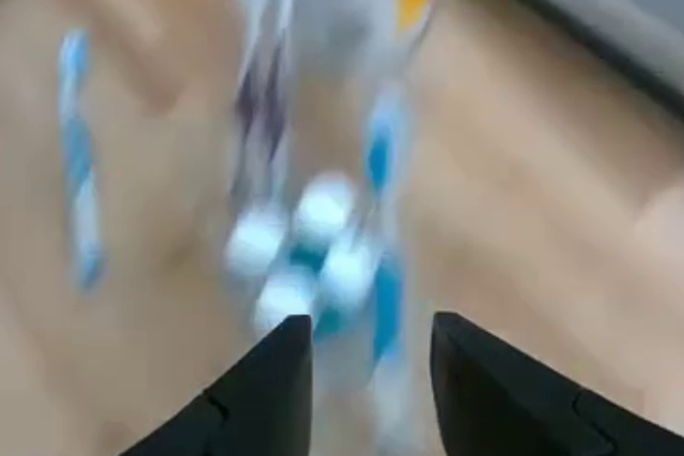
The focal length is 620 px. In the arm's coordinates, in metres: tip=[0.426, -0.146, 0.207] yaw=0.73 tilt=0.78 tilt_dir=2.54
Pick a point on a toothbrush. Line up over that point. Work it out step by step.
Toothbrush: pixel (74, 49)
Where the gripper would land: (447, 443)
Gap right in the image ≈ -0.238 m
Gap up in the image ≈ 0.265 m
Image right, in the arm's axes = (cos(yaw), sin(yaw)) = (cos(0.73), sin(0.73)) = (0.745, 0.667)
Image up, in the arm's axes = (-sin(yaw), cos(yaw)) = (-0.667, 0.745)
Move = gap right · image right + gap up · image up = -0.238 · (0.745, 0.667) + 0.265 · (-0.667, 0.745) = (-0.354, 0.039) m
New position = tip + move = (0.426, -0.146) + (-0.354, 0.039) = (0.072, -0.107) m
Distance to move = √((-0.354)² + 0.039²) = 0.356 m
Already lined up (within 0.02 m)? 0.356 ≥ 0.02, so no
